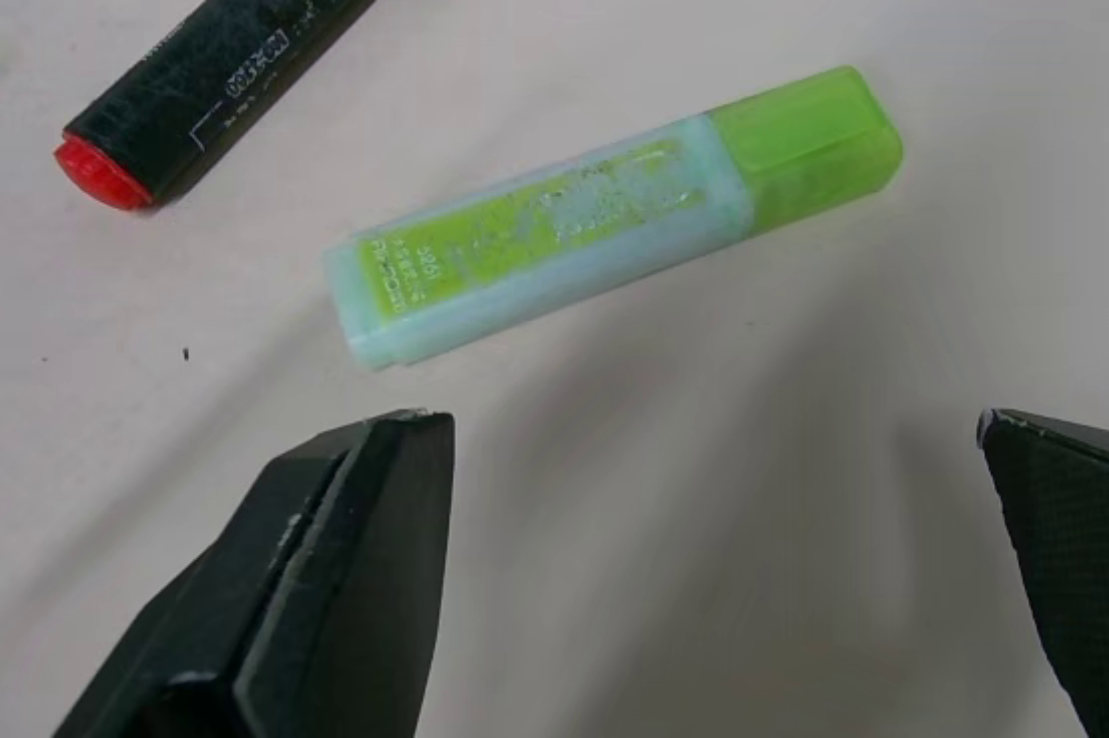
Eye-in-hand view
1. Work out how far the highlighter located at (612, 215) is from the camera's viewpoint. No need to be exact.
14 centimeters
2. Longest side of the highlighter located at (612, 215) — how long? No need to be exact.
10 centimeters
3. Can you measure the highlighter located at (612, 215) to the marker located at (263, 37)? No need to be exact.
7 centimeters
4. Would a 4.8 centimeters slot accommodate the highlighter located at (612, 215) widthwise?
yes
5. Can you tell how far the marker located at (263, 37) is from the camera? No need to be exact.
15 centimeters
